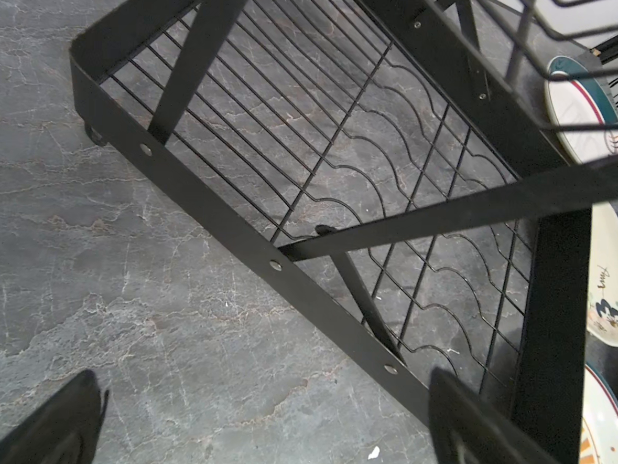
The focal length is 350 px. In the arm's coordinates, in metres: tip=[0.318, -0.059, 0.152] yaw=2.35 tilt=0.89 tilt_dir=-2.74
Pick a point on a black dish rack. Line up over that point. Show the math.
Black dish rack: pixel (317, 110)
Spot straight below the gripper: (164, 349)
Error right in the picture ~ 0.119 m
Error up in the picture ~ 0.185 m
Picture right, in the arm's axes = (cos(yaw), sin(yaw)) = (cos(2.35), sin(2.35)) = (-0.703, 0.711)
Picture up, in the arm's axes = (-sin(yaw), cos(yaw)) = (-0.711, -0.703)
Move = error right * picture right + error up * picture up = 0.119 * (-0.703, 0.711) + 0.185 * (-0.711, -0.703) = (-0.215, -0.045) m
Goal = tip + move = (0.318, -0.059) + (-0.215, -0.045) = (0.103, -0.104) m
Distance to move = sqrt((-0.215)**2 + (-0.045)**2) = 0.220 m
Lined up already (within 0.02 m)? 0.220 >= 0.02, so no
